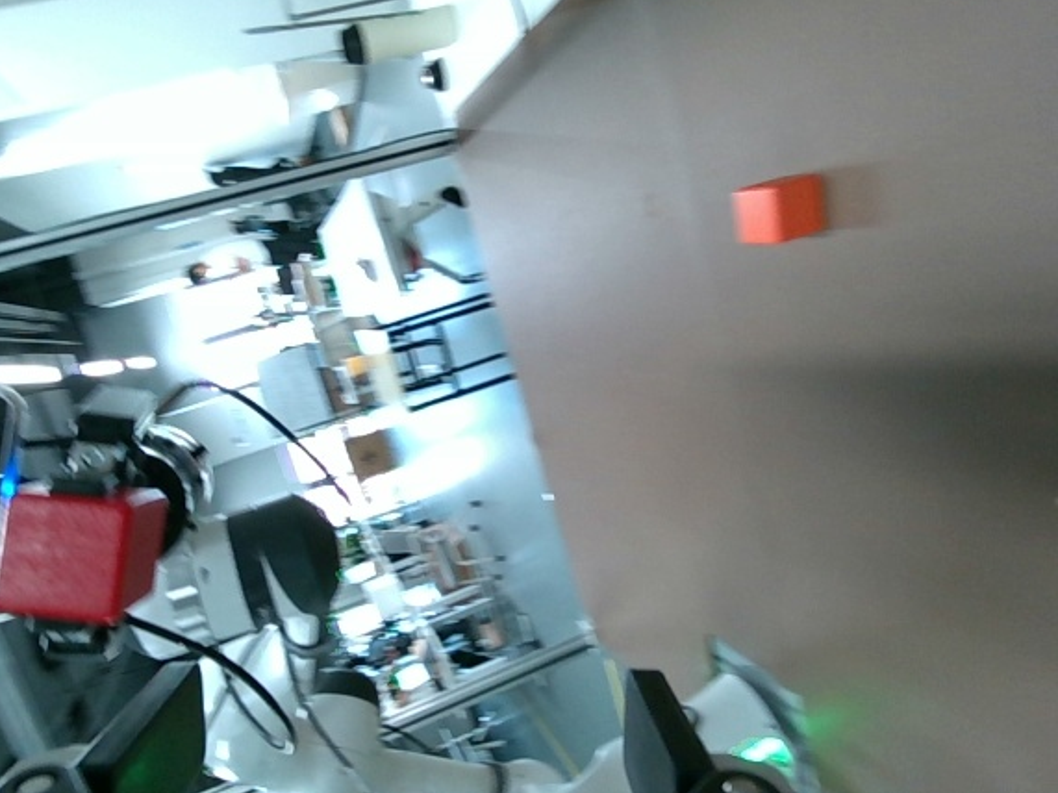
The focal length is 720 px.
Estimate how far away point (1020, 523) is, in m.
0.55
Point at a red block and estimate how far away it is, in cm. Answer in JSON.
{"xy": [780, 208], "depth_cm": 61.9}
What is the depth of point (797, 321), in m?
0.70
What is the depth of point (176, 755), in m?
0.14
